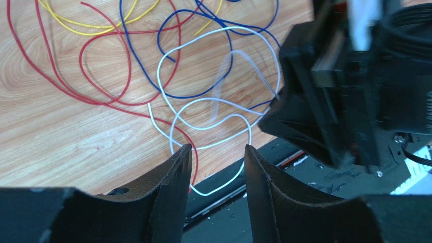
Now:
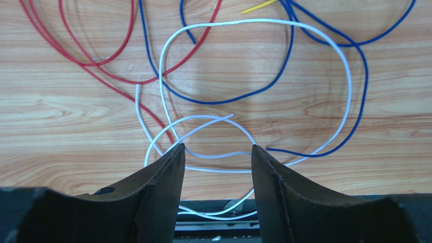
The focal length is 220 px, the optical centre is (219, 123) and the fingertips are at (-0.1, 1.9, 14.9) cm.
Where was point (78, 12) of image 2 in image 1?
[90, 71]
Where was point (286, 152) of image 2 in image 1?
[259, 104]
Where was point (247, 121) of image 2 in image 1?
[226, 97]
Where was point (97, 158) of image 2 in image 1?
[134, 173]
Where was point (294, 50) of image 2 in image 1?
[233, 45]
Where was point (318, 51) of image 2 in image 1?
[246, 40]
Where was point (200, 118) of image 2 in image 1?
[196, 108]
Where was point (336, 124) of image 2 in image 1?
[276, 77]
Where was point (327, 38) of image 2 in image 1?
[248, 30]
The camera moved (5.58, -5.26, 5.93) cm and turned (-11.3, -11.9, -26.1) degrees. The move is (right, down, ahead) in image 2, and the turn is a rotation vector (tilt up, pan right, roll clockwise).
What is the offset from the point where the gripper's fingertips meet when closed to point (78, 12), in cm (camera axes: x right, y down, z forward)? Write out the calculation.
Match in image 1: (90, 71)
Lens distortion: small
With the camera's turn undone = (90, 71) rotated by (11.3, 11.9, 26.1) degrees = (180, -13)
Parallax in x = 180 - 78 = 102 px
Pixels from centre = 180 - 219 = -39 px
Depth = (focal length * move right - pixels from centre * move ahead) / parallax = (220 * 5.58 - (-39) * 5.93) / 102 = (1227.6 - (-231.27)) / 102 = 1458.87 / 102 = 14.3 cm
Right of the camera: about -9.3 cm
Down from the camera: about -7.4 cm
Offset = (right, down, depth) - fingertips = (-9.3, -7.4, 14.3) - (-0.1, 1.9, 14.9) = (-9.2, -9.3, -0.6) cm
Is that point where the fingertips would close? no
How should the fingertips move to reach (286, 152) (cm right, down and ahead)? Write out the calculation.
Match in image 1: (259, 104)
Lens distortion: small
With the camera's turn undone = (259, 104) rotated by (11.3, 11.9, 26.1) degrees = (324, 90)
Parallax in y = 90 - 152 = -62 px
Pixels from centre = 90 - 123 = -33 px
Depth = (focal length * move down - pixels from centre * move ahead) / parallax = (220 * (-5.26) - (-33) * 5.93) / (-62) = (-1157.2 - (-195.69)) / (-62) = -961.51 / (-62) = 15.5 cm
Right of the camera = (x - centre x) * depth / focal length = (286 - 219) * 15.5 / 220 = 4.7 cm
Down from the camera = (y - centre y) * depth / focal length = (152 - 123) * 15.5 / 220 = 2.0 cm
Offset = (right, down, depth) - fingertips = (4.7, 2.0, 15.5) - (-0.1, 1.9, 14.9) = (4.8, 0.1, 0.6) cm
Is that point where the fingertips would close? maybe
